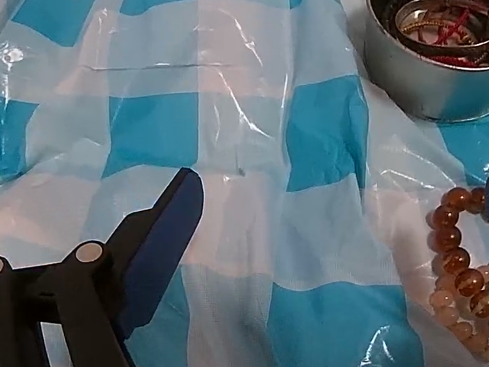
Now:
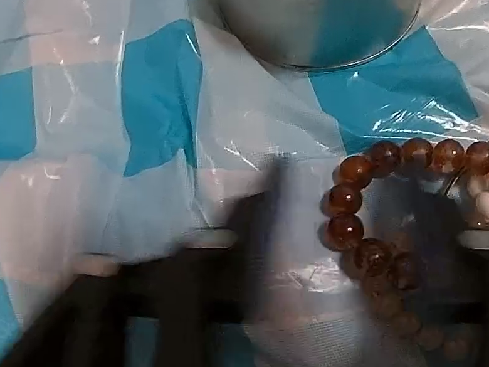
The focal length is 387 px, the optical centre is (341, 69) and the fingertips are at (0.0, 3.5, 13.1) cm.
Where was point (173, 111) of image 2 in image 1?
[339, 145]
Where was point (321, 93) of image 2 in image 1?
[448, 140]
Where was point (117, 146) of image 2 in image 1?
[280, 166]
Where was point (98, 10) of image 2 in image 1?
[264, 54]
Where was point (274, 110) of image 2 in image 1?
[417, 151]
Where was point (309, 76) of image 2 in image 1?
[438, 126]
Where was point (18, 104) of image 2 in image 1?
[181, 121]
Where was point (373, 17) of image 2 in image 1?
out of view
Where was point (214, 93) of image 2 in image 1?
[374, 134]
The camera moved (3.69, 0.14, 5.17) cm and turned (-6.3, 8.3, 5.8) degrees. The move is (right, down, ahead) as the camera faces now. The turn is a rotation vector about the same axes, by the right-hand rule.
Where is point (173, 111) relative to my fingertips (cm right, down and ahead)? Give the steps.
In image 1: (339, 145)
Lens distortion: too large to triangulate
Depth: about 13.2 cm
Right of the camera: about -6.2 cm
Down from the camera: about 1.6 cm
From the fingertips = (right, down, depth) - fingertips = (-6.2, 1.6, 13.2) - (0.0, 3.5, 13.1) = (-6.2, -1.9, 0.1) cm
Would closing now pinch that exact spot? no
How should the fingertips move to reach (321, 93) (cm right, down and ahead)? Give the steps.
In image 1: (448, 140)
Lens distortion: small
With the camera's turn undone = (448, 140) rotated by (6.3, -8.3, -5.8) degrees = (393, 87)
Disparity in x = 393 - 321 = 72 px
Pixels from centre = 393 - 341 = 52 px
Depth = (focal length * move right - pixels from centre * move ahead) / disparity = (387 * 3.69 - 52 * 5.17) / 72 = (1428.03 - 268.84) / 72 = 1159.19 / 72 = 16.1 cm
Right of the camera = (x - centre x) * depth / focal length = (321 - 341) * 16.1 / 387 = -0.8 cm
Down from the camera = (y - centre y) * depth / focal length = (93 - 69) * 16.1 / 387 = 1.0 cm
From the fingertips = (right, down, depth) - fingertips = (-0.8, 1.0, 16.1) - (0.0, 3.5, 13.1) = (-0.8, -2.5, 3.0) cm
Would closing now pinch that exact spot? no
